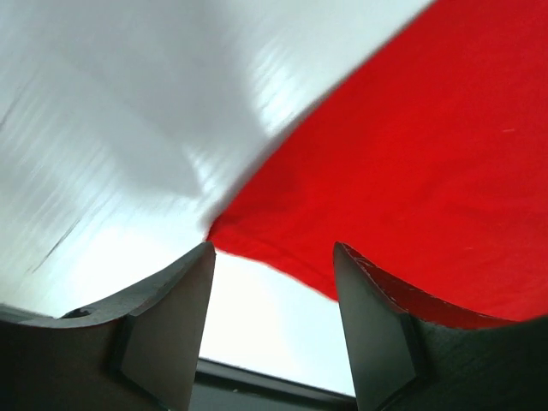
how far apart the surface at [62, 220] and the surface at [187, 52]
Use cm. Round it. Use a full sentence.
Between the surface at [62, 220] and the surface at [187, 52], the distance is 9 centimetres.
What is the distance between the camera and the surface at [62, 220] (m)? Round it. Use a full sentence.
The camera sees the surface at [62, 220] at a depth of 0.15 metres.
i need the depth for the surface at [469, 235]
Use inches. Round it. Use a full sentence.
In this image, the depth of the surface at [469, 235] is roughly 10 inches.
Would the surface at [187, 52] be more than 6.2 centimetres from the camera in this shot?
Yes
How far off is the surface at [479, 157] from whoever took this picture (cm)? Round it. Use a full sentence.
The estimated depth of the surface at [479, 157] from the camera is 20 centimetres.
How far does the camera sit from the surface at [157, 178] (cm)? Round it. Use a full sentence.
Relative to the camera, the surface at [157, 178] sits at a depth of 15 centimetres.
